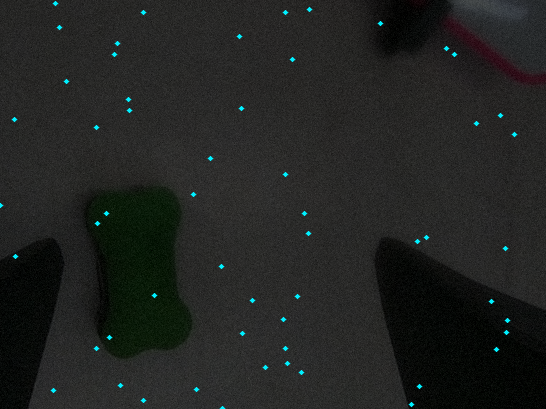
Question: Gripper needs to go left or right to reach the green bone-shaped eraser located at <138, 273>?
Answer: left

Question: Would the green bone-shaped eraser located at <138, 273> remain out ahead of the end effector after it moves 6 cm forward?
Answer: No

